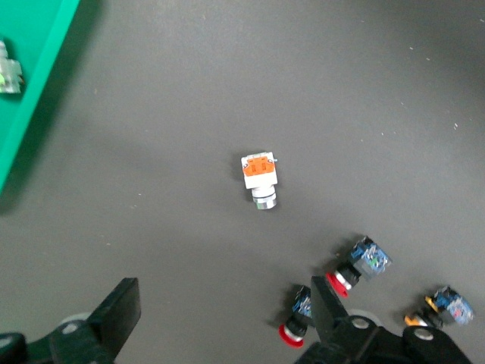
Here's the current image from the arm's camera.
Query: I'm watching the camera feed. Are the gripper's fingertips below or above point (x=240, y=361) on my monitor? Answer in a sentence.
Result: In the picture, the gripper's fingertips are above point (x=240, y=361).
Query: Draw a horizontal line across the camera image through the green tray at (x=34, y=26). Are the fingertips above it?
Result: No.
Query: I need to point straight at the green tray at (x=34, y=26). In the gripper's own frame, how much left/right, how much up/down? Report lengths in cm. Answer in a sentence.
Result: Aligning the claw with the green tray at (x=34, y=26) in the gripper's frame takes 22.2 centimeters left and 22.3 centimeters up.
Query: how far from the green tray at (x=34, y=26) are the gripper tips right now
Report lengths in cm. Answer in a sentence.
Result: The distance separating the green tray at (x=34, y=26) from the fingertips is 36.2 centimeters.
